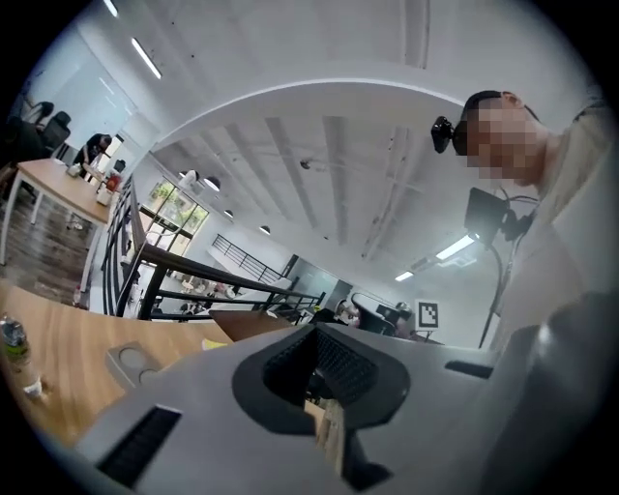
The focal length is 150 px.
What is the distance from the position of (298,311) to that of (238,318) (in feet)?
7.160

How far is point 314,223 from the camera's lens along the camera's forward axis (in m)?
5.885

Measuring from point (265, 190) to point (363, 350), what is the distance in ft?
18.223

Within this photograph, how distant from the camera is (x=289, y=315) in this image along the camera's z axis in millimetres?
2839

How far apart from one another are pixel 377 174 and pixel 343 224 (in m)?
2.425

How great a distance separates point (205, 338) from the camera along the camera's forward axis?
22.65 inches

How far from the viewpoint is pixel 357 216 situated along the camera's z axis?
12.749ft

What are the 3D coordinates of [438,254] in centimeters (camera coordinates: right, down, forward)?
(238.4, 8.4, 224.5)

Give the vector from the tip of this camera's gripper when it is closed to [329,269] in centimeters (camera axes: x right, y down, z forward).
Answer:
(72.1, 72.8, 582.7)

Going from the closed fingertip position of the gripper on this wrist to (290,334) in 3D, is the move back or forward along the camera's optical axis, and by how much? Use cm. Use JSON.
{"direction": "back", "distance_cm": 2.1}

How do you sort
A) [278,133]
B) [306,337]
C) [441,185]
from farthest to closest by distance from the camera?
[278,133] → [441,185] → [306,337]

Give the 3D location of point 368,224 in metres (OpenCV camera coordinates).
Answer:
(1.611, -0.717, 3.921)

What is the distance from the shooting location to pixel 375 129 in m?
1.701

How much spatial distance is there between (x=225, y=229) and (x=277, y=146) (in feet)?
18.892

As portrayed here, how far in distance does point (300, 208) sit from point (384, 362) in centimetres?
544.8

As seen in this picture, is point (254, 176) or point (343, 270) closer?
point (254, 176)

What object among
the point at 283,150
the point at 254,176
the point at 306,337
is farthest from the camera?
the point at 254,176

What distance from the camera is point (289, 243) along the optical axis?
21.069 ft

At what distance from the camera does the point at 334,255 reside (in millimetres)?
6044

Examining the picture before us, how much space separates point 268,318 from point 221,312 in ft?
1.933

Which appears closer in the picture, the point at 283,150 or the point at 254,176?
the point at 283,150

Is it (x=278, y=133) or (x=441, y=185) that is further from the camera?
(x=278, y=133)

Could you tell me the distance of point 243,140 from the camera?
324.1 cm

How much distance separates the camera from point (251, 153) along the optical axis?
362.1 cm

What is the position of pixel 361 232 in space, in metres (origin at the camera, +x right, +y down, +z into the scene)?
(1.567, -0.561, 4.467)

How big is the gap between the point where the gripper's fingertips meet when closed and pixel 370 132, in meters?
2.668

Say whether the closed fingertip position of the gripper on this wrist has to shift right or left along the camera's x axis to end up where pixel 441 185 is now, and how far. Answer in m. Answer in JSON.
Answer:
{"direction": "right", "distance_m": 2.048}
